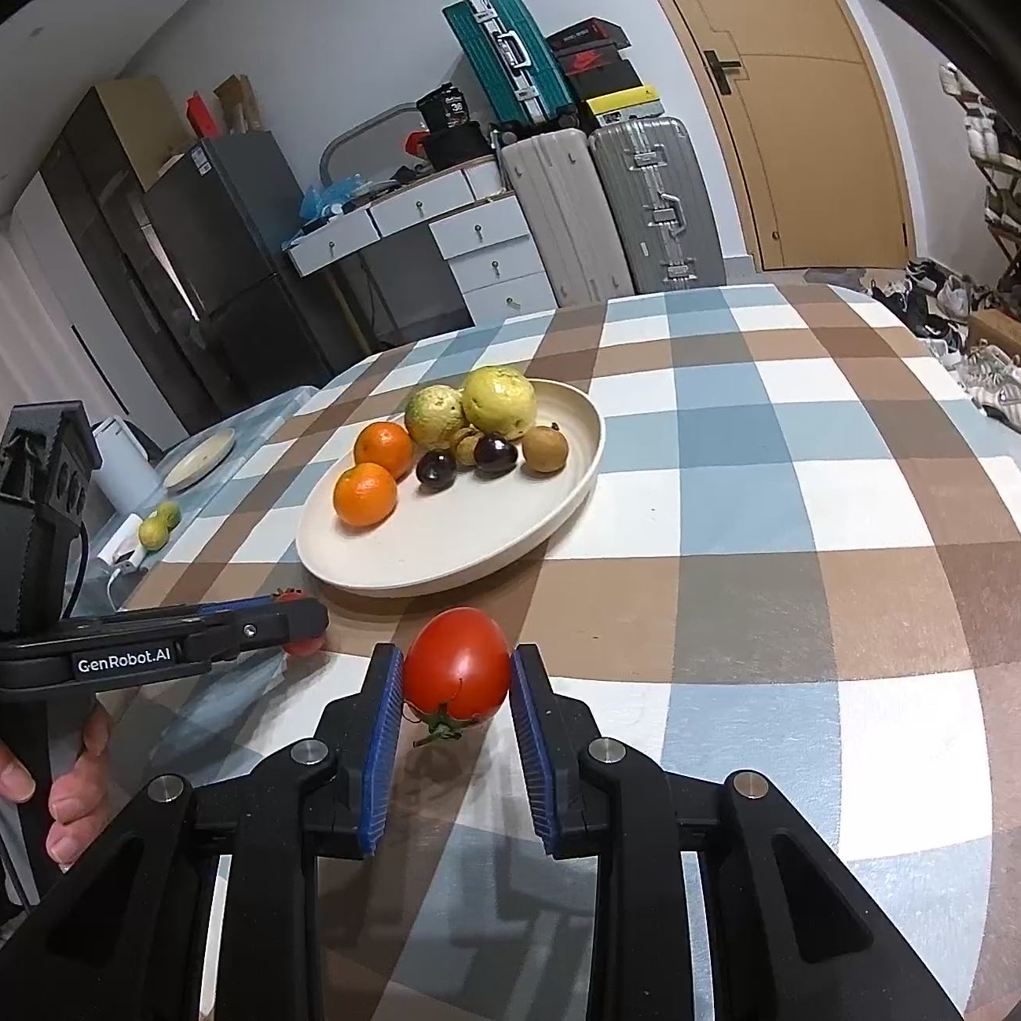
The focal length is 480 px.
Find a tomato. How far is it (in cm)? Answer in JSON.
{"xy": [455, 678], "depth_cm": 11.7}
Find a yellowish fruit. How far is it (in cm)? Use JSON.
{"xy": [155, 533], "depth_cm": 70.7}
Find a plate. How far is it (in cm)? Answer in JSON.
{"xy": [206, 455], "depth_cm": 97.5}
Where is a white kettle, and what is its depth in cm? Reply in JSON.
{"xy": [128, 480], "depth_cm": 98.9}
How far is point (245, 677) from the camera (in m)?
0.26
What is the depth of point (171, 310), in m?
2.15
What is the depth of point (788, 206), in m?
1.41
